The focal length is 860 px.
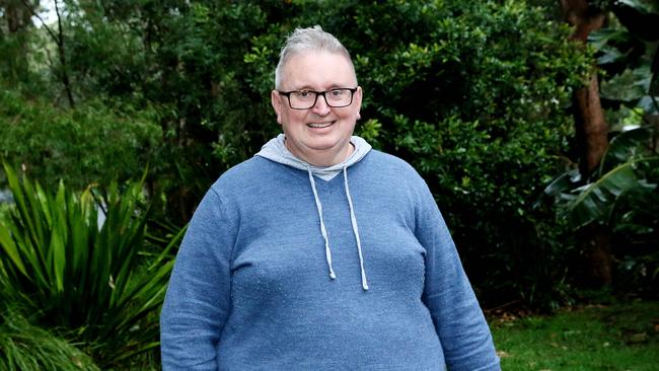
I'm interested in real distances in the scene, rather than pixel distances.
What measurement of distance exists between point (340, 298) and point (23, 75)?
1108 cm

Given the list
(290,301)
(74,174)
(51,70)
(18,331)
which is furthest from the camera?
(51,70)

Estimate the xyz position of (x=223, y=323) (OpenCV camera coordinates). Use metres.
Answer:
(-0.30, 0.40, 2.46)

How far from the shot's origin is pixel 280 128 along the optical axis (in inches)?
356

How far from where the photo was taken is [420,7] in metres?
8.48

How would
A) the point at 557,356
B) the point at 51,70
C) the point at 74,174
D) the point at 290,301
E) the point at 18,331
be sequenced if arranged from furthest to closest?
the point at 51,70 → the point at 74,174 → the point at 557,356 → the point at 18,331 → the point at 290,301

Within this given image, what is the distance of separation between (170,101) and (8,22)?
4.03m

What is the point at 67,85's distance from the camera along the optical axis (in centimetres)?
1279

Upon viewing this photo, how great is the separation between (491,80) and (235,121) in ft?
9.15

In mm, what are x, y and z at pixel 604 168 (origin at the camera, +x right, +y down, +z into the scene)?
(3191, -194, 9969)

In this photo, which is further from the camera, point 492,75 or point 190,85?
point 190,85

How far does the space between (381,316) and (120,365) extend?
392cm

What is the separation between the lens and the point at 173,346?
2387mm

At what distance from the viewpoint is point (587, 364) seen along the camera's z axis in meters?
8.24

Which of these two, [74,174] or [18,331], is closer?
[18,331]

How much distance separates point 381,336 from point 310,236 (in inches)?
13.3

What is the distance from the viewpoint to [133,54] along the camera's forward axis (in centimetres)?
1212

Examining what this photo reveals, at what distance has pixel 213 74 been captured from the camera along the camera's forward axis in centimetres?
984

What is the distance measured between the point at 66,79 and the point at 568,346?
26.9 ft

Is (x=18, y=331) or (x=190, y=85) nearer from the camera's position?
(x=18, y=331)

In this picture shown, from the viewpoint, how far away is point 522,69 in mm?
8930

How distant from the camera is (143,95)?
1188cm

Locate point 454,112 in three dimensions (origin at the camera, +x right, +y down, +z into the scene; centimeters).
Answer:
(129, -75, 883)
